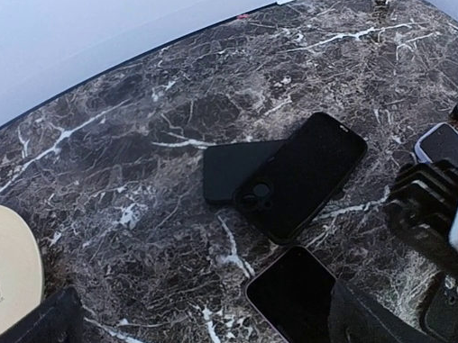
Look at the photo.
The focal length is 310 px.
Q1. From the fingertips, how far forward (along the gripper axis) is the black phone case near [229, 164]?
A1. 23.0 centimetres

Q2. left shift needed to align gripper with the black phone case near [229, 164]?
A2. no

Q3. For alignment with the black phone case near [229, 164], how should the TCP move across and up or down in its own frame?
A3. right: 2.8 centimetres, then down: 6.7 centimetres

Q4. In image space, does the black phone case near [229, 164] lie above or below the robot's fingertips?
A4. above

